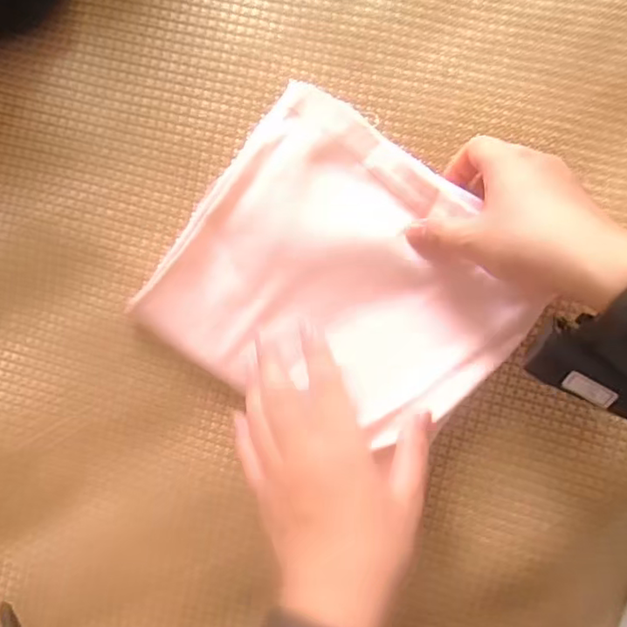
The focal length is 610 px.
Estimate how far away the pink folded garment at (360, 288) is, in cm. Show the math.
Edges: (211, 187), (483, 381)
True span ≈ 20.1 cm
Span in the image = sqrt((483 - 211)^2 + (381 - 187)^2) = 334 px
Distance from the camera = focal length * true span / span in the image = 610 * 20.1 / 334 = 36.7 cm
